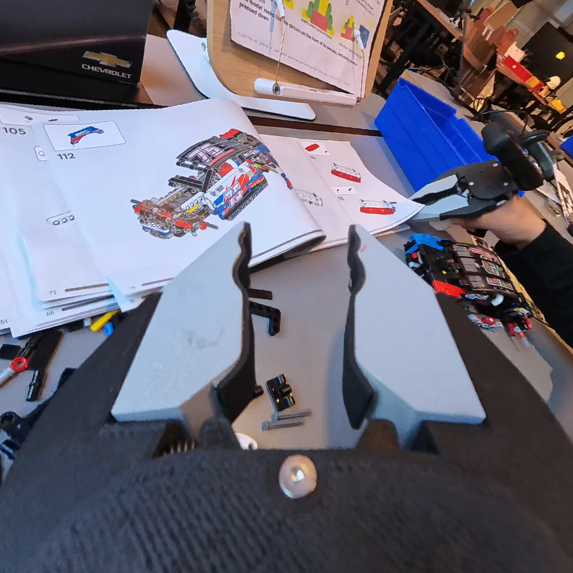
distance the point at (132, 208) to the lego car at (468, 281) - 373 mm.
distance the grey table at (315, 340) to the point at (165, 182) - 196 mm.
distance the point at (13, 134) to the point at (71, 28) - 128 mm.
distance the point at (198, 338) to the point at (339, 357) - 239 mm.
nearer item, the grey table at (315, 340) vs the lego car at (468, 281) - The grey table.
